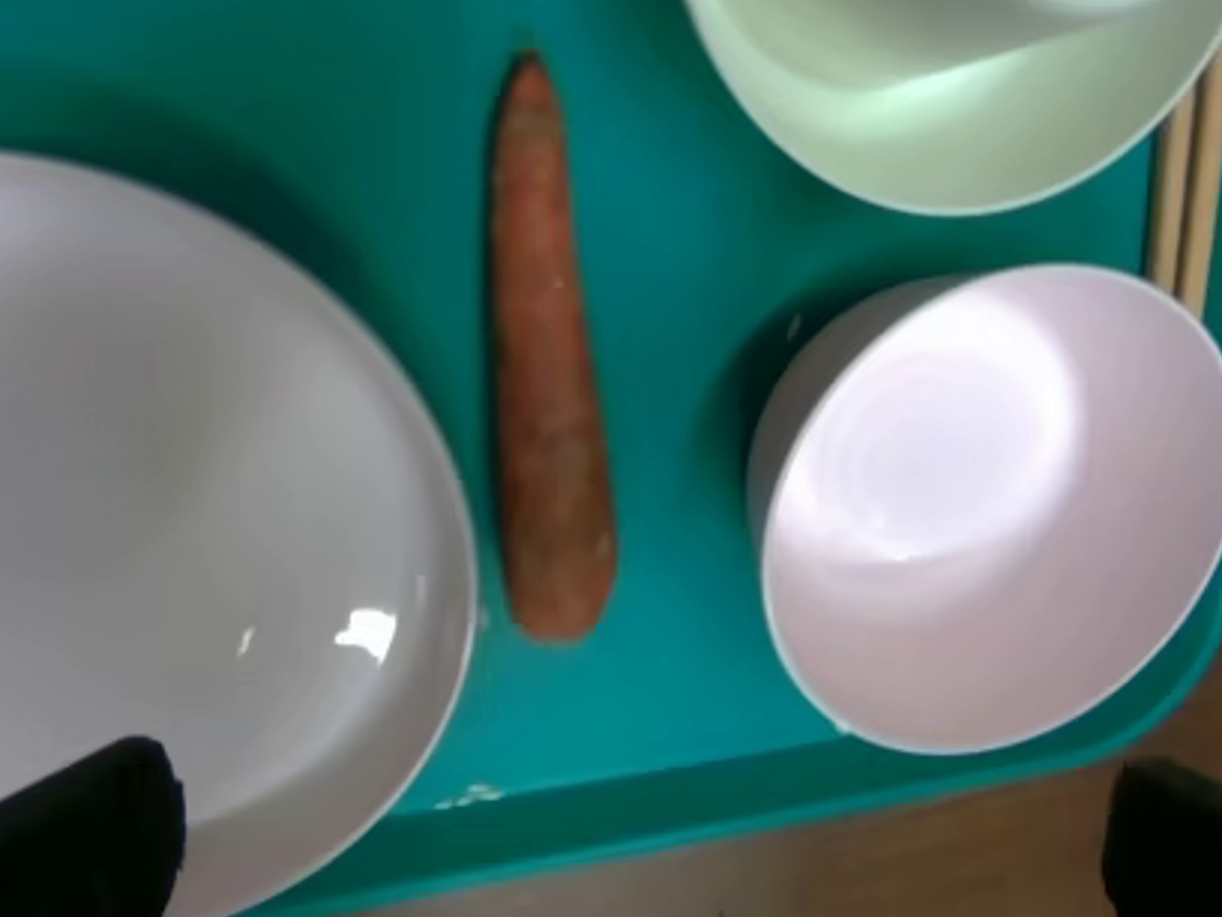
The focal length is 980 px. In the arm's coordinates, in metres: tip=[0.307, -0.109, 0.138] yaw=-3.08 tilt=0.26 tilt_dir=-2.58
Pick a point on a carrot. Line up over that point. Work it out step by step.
Carrot: pixel (555, 462)
Where the gripper would land: (509, 412)
Error right in the picture: about 0.009 m
Error up in the picture: about -0.011 m
Picture right, in the arm's axes = (cos(yaw), sin(yaw)) = (cos(-3.08), sin(-3.08)) = (-0.998, -0.062)
Picture up, in the arm's axes = (-sin(yaw), cos(yaw)) = (0.062, -0.998)
Move = error right * picture right + error up * picture up = 0.009 * (-0.998, -0.062) + (-0.011) * (0.062, -0.998) = (-0.010, 0.010) m
Target = tip + move = (0.307, -0.109) + (-0.010, 0.010) = (0.297, -0.099) m
Distance to move = sqrt((-0.010)^2 + 0.010^2) = 0.014 m
Lined up before moving (within 0.02 m)? 0.014 < 0.02, so yes
